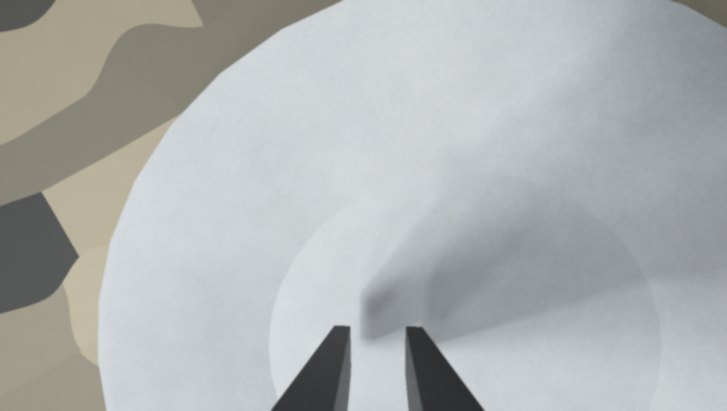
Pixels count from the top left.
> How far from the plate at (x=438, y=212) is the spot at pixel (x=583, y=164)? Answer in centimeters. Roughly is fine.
4
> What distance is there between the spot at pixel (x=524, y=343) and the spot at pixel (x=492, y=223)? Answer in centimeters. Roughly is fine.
4
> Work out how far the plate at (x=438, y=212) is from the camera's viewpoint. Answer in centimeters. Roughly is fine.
10
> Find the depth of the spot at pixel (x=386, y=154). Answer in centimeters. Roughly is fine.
10
